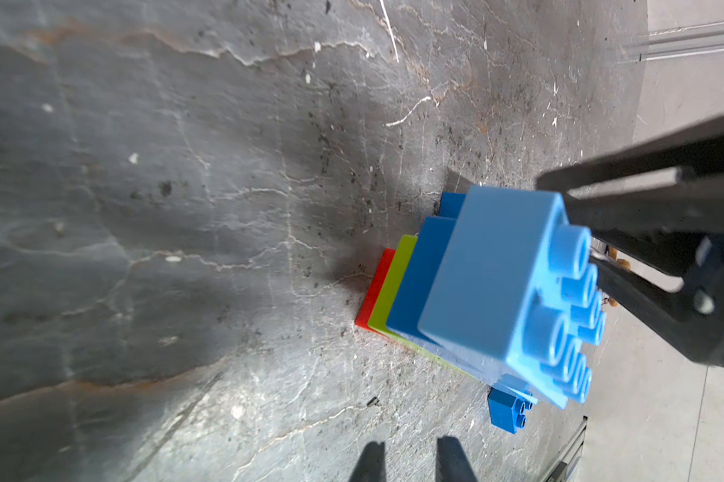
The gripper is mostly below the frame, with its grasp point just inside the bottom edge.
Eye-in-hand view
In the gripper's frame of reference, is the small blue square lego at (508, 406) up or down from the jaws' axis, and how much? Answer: down: 4.7 inches
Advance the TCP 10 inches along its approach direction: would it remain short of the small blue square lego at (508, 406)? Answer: no
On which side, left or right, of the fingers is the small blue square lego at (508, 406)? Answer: right
